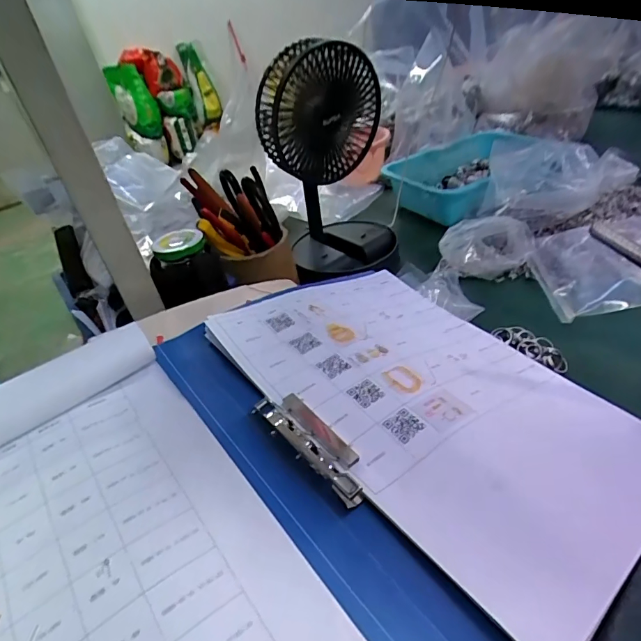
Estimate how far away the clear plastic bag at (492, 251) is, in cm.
56.4
